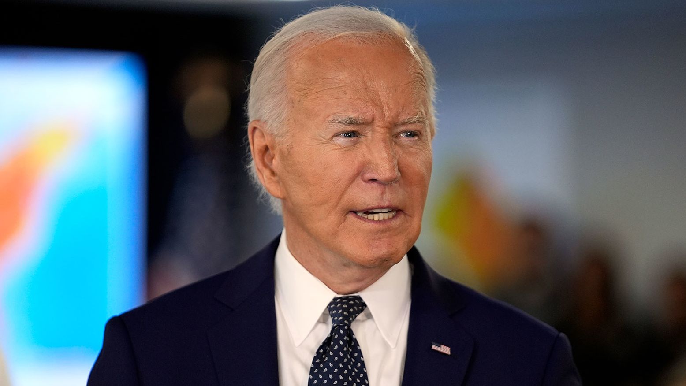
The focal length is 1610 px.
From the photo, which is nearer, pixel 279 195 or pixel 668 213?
pixel 279 195

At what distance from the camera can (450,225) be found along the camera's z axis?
11.8 m

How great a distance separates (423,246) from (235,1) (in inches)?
88.5

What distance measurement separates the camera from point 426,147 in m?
4.00

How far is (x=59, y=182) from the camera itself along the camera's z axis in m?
10.3

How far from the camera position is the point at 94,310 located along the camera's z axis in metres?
10.2

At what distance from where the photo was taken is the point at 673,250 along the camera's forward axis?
11227 mm

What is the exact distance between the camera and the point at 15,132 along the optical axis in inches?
402

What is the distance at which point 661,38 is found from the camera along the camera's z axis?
1138 centimetres

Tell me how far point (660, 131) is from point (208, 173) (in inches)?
125

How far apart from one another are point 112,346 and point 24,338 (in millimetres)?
6186

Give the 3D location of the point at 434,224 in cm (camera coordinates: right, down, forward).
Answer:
(67, 23, 1173)

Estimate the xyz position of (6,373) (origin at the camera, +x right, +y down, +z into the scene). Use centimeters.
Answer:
(-172, 92, 826)

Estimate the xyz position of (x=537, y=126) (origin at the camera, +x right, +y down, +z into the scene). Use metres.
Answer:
(1.40, -0.48, 11.60)

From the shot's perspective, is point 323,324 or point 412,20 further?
point 412,20

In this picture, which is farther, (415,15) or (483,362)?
(415,15)

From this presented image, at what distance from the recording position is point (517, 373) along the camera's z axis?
3943 mm

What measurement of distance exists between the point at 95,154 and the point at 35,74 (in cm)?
64

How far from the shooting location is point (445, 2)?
11242 mm

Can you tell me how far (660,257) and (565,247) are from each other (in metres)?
0.67

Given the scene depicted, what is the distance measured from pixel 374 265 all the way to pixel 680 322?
7495 millimetres
